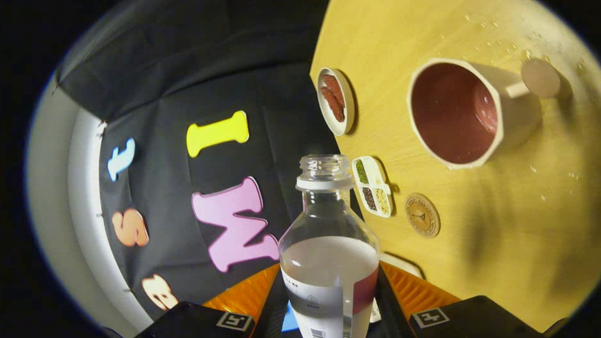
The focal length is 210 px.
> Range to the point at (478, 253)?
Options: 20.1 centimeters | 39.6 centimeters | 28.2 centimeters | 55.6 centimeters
20.1 centimeters
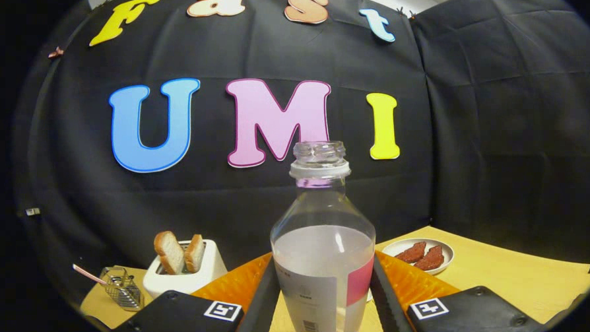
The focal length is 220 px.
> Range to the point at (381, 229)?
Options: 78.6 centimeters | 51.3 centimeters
78.6 centimeters
